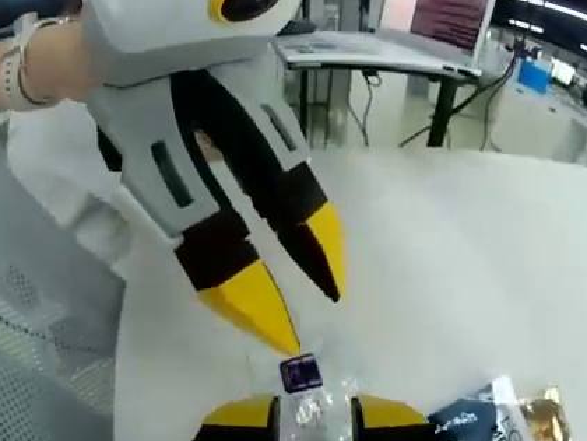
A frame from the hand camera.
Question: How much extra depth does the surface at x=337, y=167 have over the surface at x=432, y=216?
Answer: 2.6 inches

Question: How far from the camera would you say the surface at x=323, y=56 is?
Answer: 11.5 inches

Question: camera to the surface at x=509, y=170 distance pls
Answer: 14.8 inches

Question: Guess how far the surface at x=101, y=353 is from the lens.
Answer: 6.4 inches

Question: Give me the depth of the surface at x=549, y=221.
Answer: 10.9 inches

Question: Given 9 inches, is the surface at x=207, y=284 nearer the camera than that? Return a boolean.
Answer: true

